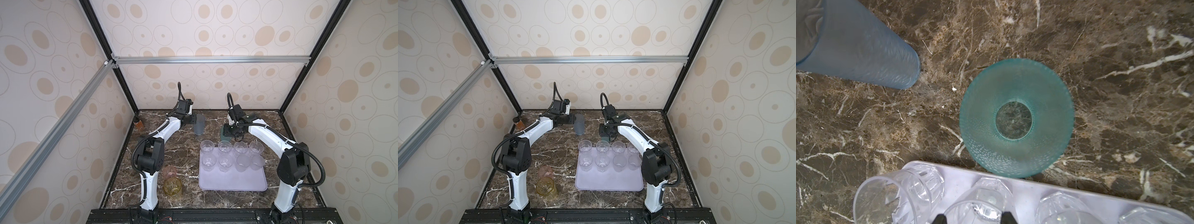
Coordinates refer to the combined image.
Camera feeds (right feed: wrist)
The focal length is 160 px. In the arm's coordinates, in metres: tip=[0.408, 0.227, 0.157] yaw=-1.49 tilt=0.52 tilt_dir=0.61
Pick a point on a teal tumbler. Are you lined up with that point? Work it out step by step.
Teal tumbler: at (1016, 118)
Where the gripper would land: (999, 165)
Error right in the picture ≈ 0.024 m
Error up in the picture ≈ 0.064 m
Picture right, in the arm's axes = (cos(yaw), sin(yaw)) = (cos(-1.49), sin(-1.49)) = (0.081, -0.997)
Picture up, in the arm's axes = (-sin(yaw), cos(yaw)) = (0.997, 0.081)
Move = error right × picture right + error up × picture up = 0.024 × (0.081, -0.997) + 0.064 × (0.997, 0.081) = (0.066, -0.019) m
Goal = tip + move = (0.408, 0.227) + (0.066, -0.019) = (0.474, 0.208) m
Length of the move = √(0.066² + (-0.019)²) = 0.069 m
Lined up (within 0.02 m)? 0.069 ≥ 0.02, so no
